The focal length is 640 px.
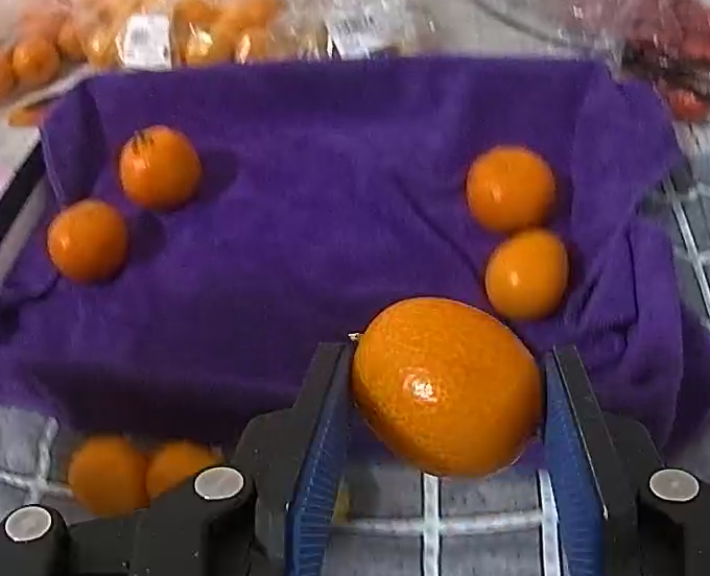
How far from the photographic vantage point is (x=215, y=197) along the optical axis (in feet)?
1.094

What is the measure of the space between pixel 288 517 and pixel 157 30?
0.410 meters

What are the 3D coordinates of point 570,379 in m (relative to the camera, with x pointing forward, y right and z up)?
(0.099, 0.034, -0.015)

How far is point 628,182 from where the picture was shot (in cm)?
25.8

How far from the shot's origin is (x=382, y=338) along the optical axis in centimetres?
11.1

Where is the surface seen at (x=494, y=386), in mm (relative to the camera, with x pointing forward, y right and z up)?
(103, 22, -16)

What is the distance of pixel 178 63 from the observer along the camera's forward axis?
0.402 meters

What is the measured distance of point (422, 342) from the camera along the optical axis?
10.8cm

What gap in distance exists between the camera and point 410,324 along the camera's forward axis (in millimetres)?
111

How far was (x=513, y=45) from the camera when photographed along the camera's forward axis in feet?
1.123

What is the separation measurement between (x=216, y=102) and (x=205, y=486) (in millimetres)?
316

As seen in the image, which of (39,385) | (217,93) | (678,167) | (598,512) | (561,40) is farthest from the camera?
(217,93)

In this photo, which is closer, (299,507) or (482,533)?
(299,507)

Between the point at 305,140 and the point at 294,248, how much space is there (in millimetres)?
80

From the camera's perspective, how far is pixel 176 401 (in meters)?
0.233

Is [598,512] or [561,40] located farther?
[561,40]

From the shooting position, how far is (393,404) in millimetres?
106

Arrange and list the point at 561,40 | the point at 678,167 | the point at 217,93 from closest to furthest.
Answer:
the point at 678,167 < the point at 561,40 < the point at 217,93

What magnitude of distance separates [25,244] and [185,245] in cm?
10.3

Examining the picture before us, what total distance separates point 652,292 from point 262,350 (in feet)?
0.522

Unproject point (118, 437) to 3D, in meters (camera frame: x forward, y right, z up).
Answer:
(0.237, -0.093, -0.060)

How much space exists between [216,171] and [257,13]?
0.437 ft

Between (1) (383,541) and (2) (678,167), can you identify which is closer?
(1) (383,541)
